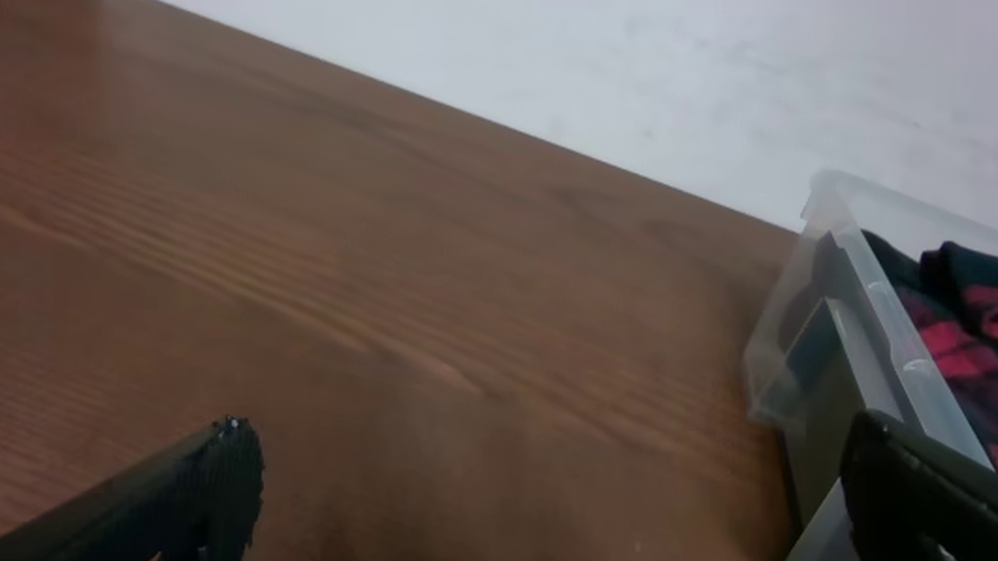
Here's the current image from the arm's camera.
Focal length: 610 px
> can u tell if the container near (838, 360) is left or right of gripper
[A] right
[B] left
A
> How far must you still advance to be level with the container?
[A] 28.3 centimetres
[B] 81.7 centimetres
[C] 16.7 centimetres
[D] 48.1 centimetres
C
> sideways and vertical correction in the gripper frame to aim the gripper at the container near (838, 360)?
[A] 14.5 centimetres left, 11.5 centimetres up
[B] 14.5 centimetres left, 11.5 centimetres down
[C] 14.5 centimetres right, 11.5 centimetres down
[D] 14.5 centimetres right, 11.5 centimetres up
C
